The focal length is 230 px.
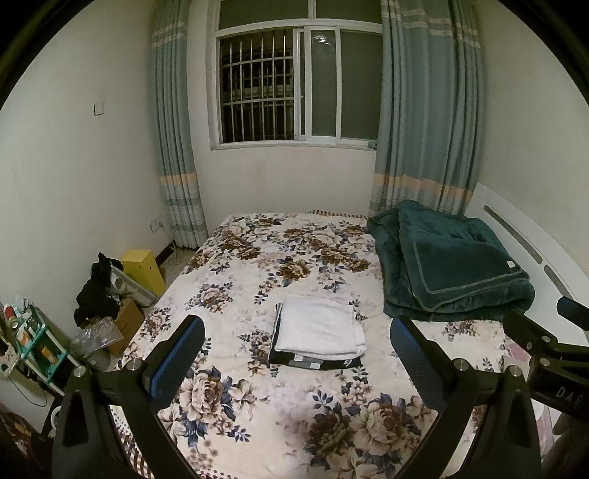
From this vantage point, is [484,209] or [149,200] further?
[149,200]

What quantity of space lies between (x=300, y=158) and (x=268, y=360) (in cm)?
139.8

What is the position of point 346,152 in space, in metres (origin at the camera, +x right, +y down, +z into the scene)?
(0.368, -0.710, 1.515)

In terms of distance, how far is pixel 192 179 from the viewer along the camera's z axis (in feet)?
5.753

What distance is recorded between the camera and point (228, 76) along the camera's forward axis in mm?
1481

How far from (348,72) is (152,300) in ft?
7.476

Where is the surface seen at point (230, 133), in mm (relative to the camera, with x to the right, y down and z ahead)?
(-589, -1045, 1784)

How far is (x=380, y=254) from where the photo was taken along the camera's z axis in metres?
1.099

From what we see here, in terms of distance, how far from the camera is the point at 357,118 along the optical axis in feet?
4.791

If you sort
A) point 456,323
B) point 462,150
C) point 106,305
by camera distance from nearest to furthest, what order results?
point 456,323, point 106,305, point 462,150

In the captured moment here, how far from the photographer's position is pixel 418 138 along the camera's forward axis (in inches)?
51.26

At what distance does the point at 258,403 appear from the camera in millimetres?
565

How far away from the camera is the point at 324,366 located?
64.9 cm

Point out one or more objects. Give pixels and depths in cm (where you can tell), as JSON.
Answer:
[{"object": "barred window", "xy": [294, 85]}, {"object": "folded dark green blanket", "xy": [449, 265], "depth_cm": 75.6}, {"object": "yellow box", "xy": [145, 269], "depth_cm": 141.8}, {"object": "cluttered shelf", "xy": [33, 343]}, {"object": "folded white garment", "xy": [319, 327], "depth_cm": 67.4}, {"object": "floral bedspread", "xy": [257, 265], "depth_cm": 113.8}]

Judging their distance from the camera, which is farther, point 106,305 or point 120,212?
point 120,212

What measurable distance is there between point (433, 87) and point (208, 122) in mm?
1768

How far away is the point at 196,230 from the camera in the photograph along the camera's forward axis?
1.967 metres

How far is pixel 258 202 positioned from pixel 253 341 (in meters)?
1.315
